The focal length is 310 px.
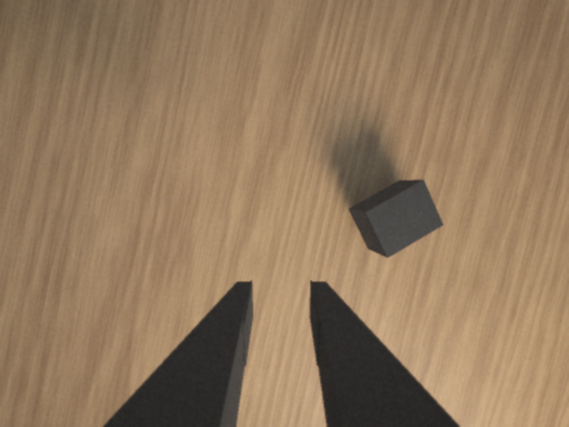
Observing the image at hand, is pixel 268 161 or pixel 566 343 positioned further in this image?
pixel 566 343

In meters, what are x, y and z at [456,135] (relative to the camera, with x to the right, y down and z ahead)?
(0.123, -0.056, 0.223)

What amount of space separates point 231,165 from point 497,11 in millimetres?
217

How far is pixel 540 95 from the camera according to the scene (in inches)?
9.12

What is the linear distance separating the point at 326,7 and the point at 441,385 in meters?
0.284

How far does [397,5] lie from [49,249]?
0.883 feet

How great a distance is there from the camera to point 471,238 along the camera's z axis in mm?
232

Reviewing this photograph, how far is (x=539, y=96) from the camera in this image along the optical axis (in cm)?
23.2

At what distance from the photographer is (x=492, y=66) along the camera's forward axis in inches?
8.78

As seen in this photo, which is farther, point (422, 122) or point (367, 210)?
point (422, 122)

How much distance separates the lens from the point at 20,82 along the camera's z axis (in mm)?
174

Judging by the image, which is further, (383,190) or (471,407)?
(471,407)

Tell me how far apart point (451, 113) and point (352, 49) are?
8.4cm

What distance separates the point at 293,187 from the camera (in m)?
0.206

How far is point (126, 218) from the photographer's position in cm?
19.0

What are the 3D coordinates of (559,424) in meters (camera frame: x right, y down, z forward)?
(0.233, 0.178, 0.262)

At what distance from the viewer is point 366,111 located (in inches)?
8.26
